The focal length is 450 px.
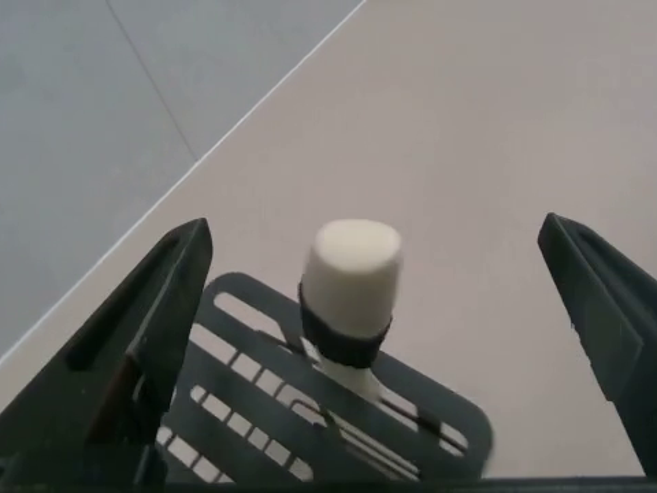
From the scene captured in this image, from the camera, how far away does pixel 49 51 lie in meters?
0.48

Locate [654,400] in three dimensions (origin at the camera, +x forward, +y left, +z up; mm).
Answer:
(80, -61, -29)

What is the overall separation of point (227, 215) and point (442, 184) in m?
0.28

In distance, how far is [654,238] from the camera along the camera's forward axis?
420 millimetres

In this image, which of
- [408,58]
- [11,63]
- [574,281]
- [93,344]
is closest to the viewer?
[93,344]

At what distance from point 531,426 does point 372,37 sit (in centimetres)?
78.3

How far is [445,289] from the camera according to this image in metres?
0.43

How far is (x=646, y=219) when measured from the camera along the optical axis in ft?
1.44

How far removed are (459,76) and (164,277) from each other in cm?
71.7

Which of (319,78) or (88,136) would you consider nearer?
(88,136)

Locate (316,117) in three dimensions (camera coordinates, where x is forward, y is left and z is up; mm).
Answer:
(713, 19, 206)

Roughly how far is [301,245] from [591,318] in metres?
0.42

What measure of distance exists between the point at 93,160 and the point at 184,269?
0.52m

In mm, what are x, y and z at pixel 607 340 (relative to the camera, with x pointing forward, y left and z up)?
(94, -61, -20)

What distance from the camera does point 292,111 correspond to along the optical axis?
0.74 metres

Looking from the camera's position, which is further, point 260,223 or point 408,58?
point 408,58

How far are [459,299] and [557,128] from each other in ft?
1.02

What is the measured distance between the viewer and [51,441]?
66mm

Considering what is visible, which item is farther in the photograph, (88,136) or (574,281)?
(88,136)

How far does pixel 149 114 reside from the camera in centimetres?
59.8

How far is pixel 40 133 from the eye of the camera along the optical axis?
1.603 ft

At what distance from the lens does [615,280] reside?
3.78 inches

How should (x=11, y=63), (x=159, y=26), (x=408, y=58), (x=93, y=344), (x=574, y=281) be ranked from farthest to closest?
(x=408, y=58) > (x=159, y=26) > (x=11, y=63) > (x=574, y=281) > (x=93, y=344)
